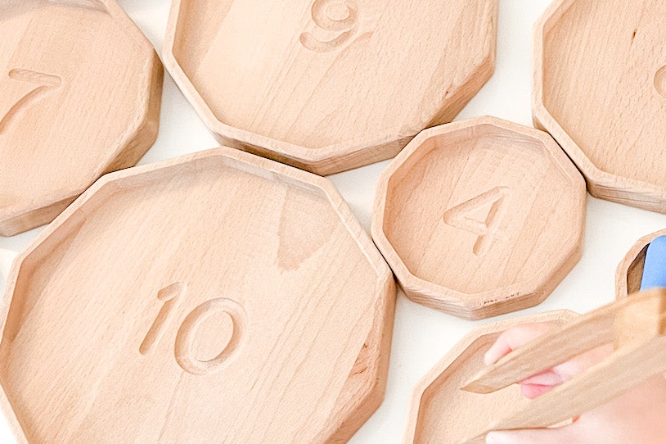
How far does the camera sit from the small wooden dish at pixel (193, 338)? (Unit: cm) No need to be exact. Its depth is about 65 centimetres.
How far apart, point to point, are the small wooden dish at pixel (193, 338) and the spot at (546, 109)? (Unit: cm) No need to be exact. About 21 centimetres.
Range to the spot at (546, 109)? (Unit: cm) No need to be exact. Depth: 69 centimetres.
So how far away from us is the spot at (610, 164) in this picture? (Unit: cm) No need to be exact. Depth: 68 centimetres.
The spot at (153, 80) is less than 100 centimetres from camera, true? yes
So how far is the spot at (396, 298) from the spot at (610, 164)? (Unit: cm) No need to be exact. roughly 13 centimetres
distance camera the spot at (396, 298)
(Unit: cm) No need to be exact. Depth: 67 centimetres.
